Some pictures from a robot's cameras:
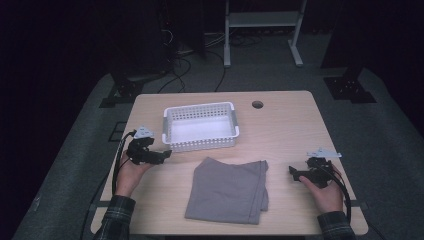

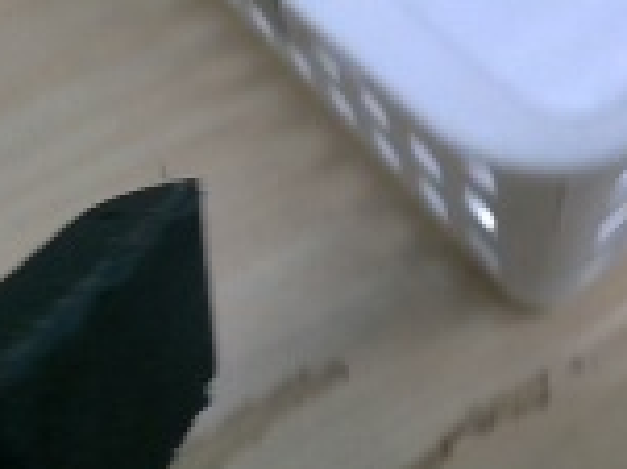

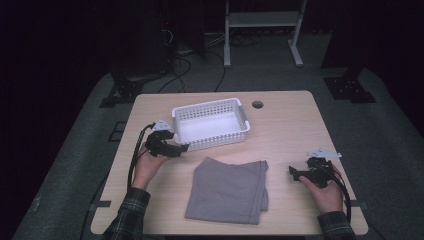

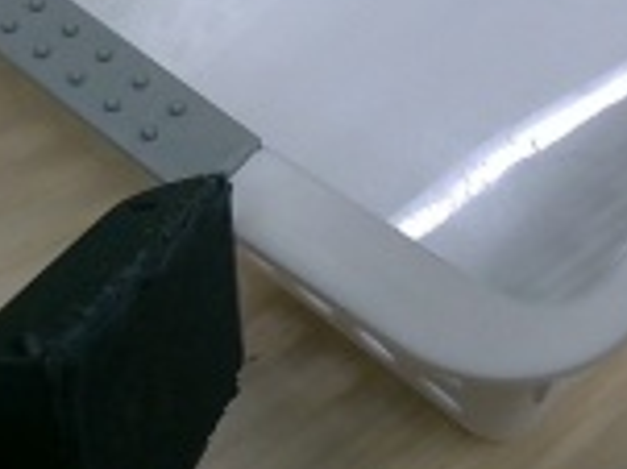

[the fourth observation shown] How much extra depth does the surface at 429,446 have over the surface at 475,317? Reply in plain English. Close to 7.1 centimetres.
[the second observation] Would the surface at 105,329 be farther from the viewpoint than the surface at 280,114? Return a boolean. False
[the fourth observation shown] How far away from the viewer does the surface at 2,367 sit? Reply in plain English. I'd estimate 6.8 centimetres.
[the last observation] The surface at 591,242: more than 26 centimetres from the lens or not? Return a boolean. False
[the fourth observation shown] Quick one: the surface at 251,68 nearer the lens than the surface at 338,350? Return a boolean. False
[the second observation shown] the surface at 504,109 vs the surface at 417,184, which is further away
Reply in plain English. The surface at 417,184 is deeper.
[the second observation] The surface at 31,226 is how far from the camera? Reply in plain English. Approximately 20.0 centimetres.
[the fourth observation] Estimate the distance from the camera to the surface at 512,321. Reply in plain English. 9.5 centimetres.
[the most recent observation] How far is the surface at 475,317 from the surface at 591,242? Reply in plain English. My estimate is 9.9 centimetres.
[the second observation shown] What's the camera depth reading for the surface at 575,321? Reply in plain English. Roughly 17.1 centimetres from the viewpoint.
